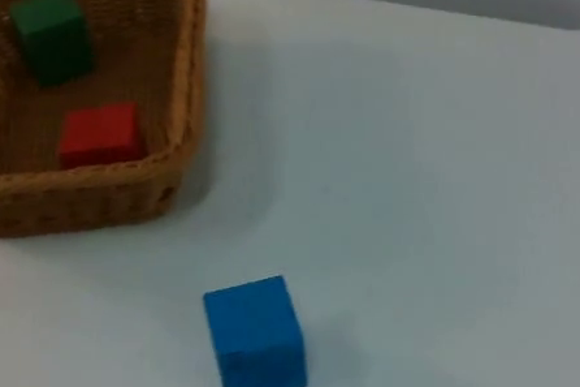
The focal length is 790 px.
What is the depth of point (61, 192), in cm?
51.4
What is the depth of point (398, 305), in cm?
50.4
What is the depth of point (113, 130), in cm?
53.5
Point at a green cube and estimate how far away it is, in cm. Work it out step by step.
Position in the image: (50, 22)
Endpoints: (22, 48), (85, 28)
Apparent size = √((85 - 22)² + (48 - 28)²) = 66 px
Real size ≈ 5.3 cm
Distance = focal length · real size / apparent size = 790 · 5.3 / 66 = 63.4 cm
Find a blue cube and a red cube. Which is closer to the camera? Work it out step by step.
Blue cube: at (252, 319), depth ≈ 44.2 cm
Red cube: at (102, 136), depth ≈ 53.3 cm
Depths: 44.2 < 53.3
Closer: blue cube
